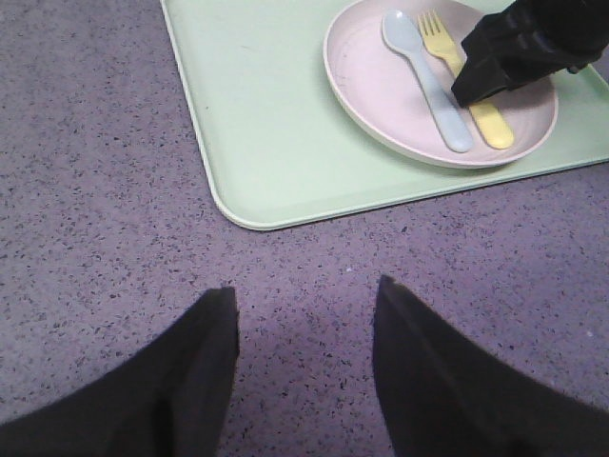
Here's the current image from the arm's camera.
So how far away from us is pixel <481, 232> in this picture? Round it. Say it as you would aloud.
Thirty-four centimetres
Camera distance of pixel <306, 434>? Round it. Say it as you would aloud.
Twenty-five centimetres
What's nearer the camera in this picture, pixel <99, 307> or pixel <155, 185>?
Pixel <99, 307>
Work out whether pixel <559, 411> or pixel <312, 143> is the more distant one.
Pixel <312, 143>
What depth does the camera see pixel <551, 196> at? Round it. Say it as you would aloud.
Thirty-seven centimetres
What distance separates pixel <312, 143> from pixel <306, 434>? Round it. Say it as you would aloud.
Twenty centimetres
